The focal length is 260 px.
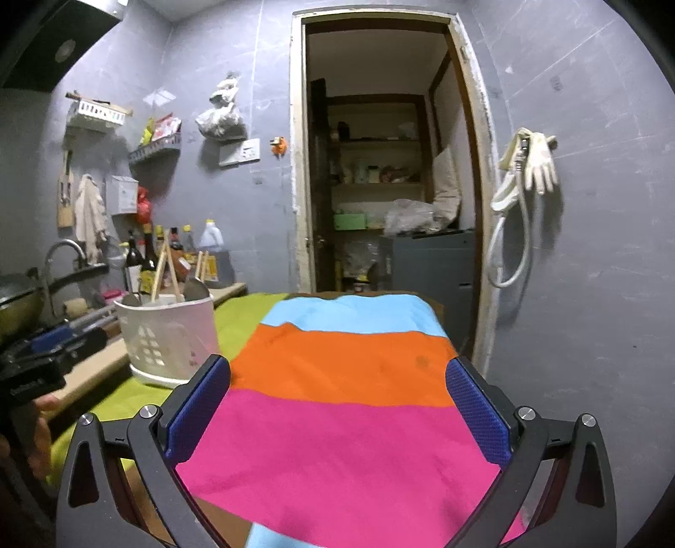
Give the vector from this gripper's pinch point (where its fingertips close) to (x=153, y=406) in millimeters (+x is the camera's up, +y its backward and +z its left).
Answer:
(-4, 67, 61)

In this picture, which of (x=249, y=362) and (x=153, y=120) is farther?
(x=153, y=120)

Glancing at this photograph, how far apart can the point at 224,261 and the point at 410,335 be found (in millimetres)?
717

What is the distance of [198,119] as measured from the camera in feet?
2.429

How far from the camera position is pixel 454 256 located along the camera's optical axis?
1233 millimetres

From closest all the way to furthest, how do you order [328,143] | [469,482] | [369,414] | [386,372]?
[469,482] → [369,414] → [386,372] → [328,143]

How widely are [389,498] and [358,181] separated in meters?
2.177

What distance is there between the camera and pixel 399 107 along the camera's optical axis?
1.871 meters

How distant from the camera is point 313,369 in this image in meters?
0.361

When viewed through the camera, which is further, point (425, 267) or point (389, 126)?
point (389, 126)

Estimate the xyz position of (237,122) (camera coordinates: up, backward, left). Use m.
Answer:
(0.578, -0.769, 0.354)

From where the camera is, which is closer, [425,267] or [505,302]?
[505,302]

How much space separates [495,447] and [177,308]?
1.053ft

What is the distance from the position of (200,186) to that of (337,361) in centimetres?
90.9

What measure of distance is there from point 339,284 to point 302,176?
1181 millimetres

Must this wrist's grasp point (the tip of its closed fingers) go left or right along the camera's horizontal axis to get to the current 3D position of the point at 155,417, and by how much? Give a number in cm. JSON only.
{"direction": "left", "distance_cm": 5.7}

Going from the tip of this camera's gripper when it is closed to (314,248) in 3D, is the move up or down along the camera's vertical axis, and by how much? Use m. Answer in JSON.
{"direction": "up", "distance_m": 0.162}

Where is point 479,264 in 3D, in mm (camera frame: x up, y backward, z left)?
(68, -942, -587)

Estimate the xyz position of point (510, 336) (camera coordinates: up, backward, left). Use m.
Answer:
(-0.226, -0.876, -0.725)

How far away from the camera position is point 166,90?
806mm

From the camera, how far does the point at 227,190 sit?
2.932 ft

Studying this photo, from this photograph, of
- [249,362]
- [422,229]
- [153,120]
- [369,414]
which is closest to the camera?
[369,414]

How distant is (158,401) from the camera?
0.846 feet

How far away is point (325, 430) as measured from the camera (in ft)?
0.779

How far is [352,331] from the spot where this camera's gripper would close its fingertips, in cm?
35.0

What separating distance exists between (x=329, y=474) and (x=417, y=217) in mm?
1317

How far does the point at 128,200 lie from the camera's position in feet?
2.535
